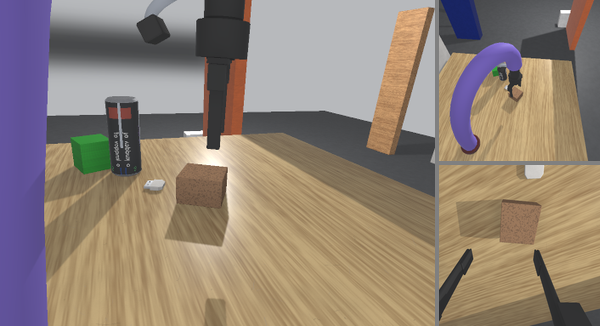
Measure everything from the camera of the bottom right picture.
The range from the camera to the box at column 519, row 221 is 17.9 centimeters.
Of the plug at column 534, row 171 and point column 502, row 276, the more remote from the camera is point column 502, row 276.
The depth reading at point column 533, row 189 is 19.7 centimeters.
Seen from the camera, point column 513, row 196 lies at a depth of 19.9 centimeters.
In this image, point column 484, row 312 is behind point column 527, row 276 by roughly 6.3 centimeters.
